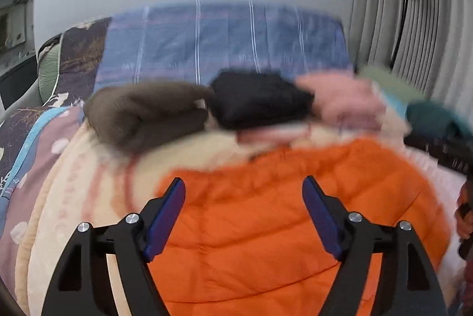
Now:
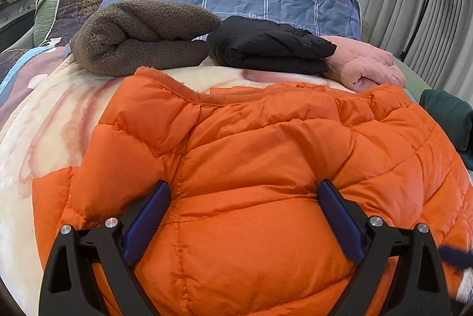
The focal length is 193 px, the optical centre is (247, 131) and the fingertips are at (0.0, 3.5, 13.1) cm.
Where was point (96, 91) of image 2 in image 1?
[126, 168]
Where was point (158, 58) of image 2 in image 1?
[168, 133]
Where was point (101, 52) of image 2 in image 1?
[124, 139]
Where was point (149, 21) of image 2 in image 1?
[156, 107]
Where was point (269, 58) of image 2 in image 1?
[257, 121]
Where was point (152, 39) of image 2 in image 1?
[160, 118]
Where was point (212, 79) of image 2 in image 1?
[214, 150]
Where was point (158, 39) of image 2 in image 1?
[164, 117]
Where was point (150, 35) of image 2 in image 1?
[158, 116]
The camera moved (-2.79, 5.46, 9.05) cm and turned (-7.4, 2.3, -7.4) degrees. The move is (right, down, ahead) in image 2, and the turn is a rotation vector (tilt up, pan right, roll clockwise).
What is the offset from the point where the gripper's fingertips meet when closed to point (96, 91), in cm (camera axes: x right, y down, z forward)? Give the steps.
Same point in image 1: (126, 168)
Lens distortion: too large to triangulate
Estimated depth ≈ 20.0 cm
Right of the camera ≈ -20.7 cm
Down from the camera ≈ -5.4 cm
Offset = (right, down, depth) − fingertips = (-20.7, -5.4, 20.0) − (0.0, 3.5, 13.1) = (-20.7, -8.9, 6.9) cm
If I closed now, would that point be between the fingertips? no
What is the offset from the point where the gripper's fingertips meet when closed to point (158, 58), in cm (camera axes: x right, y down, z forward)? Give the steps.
Same point in image 1: (168, 133)
Lens distortion: too large to triangulate
Estimated depth ≈ 26.6 cm
Right of the camera ≈ -14.0 cm
Down from the camera ≈ -11.5 cm
Offset = (right, down, depth) − fingertips = (-14.0, -11.5, 26.6) − (0.0, 3.5, 13.1) = (-14.0, -15.0, 13.5) cm
If I closed now, would that point be between the fingertips? no
